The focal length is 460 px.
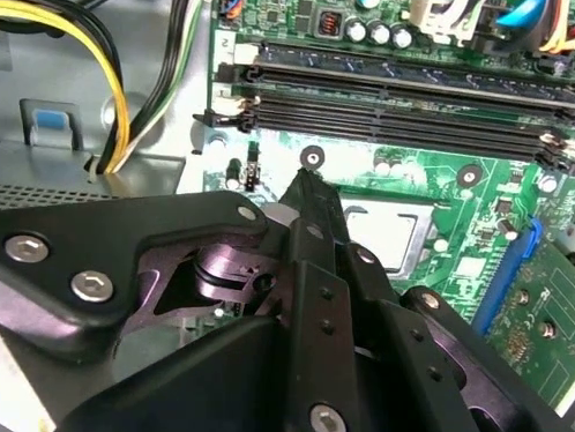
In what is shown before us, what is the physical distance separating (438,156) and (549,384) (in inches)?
4.44

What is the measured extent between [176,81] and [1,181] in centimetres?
8.0

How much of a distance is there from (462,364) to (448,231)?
0.448 feet

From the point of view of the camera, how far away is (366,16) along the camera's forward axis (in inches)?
7.12

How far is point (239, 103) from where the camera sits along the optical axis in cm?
18.1

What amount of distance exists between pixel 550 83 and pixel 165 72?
15.7 cm

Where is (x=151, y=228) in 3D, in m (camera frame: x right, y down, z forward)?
(-0.027, 0.002, 0.090)

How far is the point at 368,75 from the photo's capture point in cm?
16.2

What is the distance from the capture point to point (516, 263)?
231mm

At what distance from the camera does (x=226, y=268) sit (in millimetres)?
113

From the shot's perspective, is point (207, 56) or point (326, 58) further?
point (207, 56)

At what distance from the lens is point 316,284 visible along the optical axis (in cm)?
9.6

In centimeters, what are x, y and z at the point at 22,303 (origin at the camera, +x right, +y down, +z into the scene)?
(-3.8, 1.3, 6.4)

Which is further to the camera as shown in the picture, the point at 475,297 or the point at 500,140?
the point at 475,297

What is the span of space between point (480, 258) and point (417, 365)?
0.580ft

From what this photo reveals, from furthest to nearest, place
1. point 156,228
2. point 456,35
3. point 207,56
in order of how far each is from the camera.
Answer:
point 207,56, point 456,35, point 156,228

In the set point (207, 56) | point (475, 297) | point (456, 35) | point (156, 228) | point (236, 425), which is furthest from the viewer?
point (475, 297)

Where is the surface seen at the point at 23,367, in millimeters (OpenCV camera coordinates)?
(-38, 22, 63)

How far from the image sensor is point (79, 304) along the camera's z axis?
0.07m

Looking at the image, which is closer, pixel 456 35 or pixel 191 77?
pixel 456 35

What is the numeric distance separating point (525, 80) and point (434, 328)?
0.422 ft

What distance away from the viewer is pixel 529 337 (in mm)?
218

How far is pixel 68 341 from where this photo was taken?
66mm
